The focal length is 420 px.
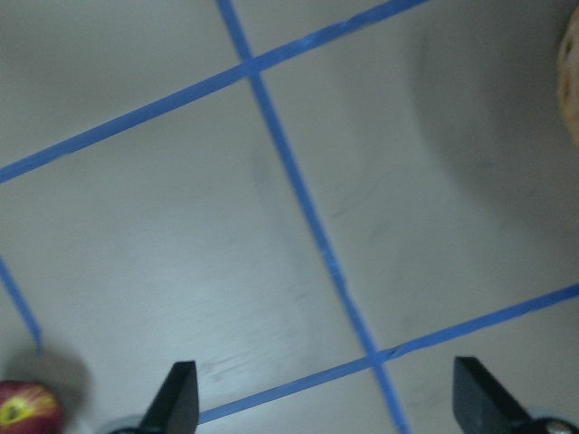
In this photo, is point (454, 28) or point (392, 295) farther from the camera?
point (392, 295)

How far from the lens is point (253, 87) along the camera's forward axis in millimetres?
291

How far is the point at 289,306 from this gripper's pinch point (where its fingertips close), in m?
0.16

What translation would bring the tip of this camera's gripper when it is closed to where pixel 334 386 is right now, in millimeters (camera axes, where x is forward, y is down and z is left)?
(174, 77, -22)

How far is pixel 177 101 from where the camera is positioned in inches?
11.61

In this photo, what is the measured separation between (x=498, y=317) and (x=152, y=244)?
26.6cm

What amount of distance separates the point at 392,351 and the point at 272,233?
13.1 cm

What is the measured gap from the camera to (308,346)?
32.8 centimetres

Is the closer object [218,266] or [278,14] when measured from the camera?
[278,14]

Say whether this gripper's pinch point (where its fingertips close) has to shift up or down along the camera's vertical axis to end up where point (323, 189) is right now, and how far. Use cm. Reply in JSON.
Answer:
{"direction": "up", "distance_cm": 7.8}

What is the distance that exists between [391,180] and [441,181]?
0.04 meters

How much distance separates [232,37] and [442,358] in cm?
28.2

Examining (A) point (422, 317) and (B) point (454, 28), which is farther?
(A) point (422, 317)

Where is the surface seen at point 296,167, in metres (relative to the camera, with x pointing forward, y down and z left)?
(0.300, -0.035, -0.003)

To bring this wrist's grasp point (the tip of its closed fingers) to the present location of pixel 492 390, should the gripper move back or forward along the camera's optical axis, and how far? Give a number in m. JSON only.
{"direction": "back", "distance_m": 0.040}

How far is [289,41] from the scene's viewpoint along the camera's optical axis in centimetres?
28.4

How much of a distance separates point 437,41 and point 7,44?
0.30 m

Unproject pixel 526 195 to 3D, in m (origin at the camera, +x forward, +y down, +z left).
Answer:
(0.297, -0.015, -0.167)

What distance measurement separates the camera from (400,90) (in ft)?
0.94

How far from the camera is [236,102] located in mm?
293

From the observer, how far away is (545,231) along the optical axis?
0.30m

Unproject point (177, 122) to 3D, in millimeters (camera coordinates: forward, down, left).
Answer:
(298, -67, 80)

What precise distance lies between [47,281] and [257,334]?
0.555 feet

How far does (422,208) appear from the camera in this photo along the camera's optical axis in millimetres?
302

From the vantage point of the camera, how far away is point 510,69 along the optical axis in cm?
28.1
